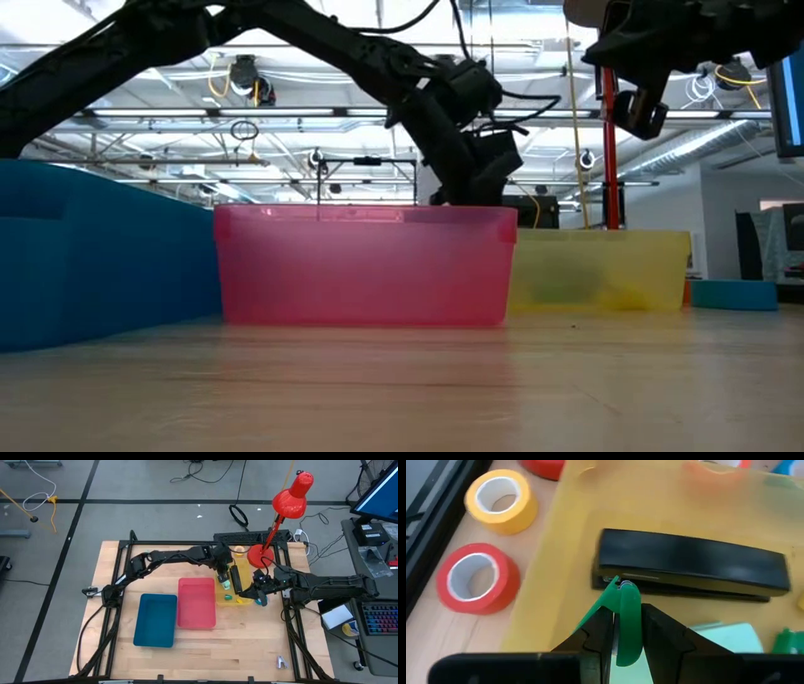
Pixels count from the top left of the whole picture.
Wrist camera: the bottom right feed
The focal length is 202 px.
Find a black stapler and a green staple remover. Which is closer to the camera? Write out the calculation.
Black stapler: pixel (689, 569), depth ≈ 12.9 cm
Green staple remover: pixel (625, 623), depth ≈ 9.4 cm
Comparison: 9.4 < 12.9
Answer: green staple remover
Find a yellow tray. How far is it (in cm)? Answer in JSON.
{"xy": [574, 553], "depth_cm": 17.9}
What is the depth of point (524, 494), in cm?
18.8
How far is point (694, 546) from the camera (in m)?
0.131
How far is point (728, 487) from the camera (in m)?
0.177
